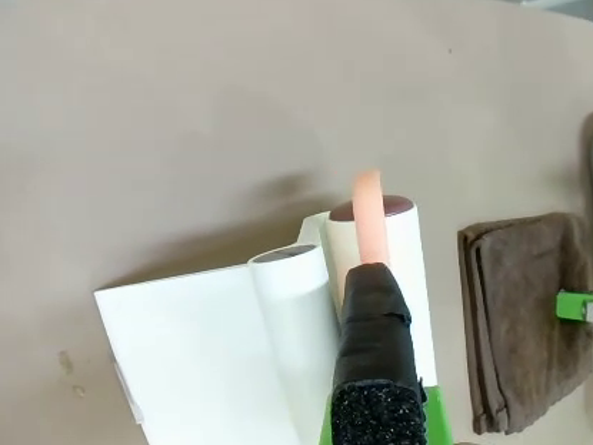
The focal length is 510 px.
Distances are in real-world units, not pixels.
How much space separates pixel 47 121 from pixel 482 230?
0.926ft

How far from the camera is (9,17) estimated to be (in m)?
0.202

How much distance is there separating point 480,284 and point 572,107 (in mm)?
224

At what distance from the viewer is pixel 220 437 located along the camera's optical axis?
0.682 ft

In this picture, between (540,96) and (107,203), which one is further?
(540,96)

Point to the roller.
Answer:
(396,267)

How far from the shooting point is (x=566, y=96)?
0.431m

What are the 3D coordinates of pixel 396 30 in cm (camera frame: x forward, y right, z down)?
(32.0, 6.2, -12.7)

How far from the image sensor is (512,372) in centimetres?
35.4

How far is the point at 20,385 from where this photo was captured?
20.0 centimetres

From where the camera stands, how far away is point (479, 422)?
13.55 inches

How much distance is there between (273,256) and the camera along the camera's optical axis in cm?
17.5

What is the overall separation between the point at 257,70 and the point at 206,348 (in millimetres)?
147

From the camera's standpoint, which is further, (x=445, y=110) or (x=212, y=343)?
(x=445, y=110)

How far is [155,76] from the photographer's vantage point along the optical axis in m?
0.239

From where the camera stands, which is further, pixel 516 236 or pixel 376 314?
pixel 516 236

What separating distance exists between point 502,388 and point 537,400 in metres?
0.054

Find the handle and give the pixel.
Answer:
(367,201)

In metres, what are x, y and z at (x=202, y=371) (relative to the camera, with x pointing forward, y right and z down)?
(0.204, -0.040, 0.060)
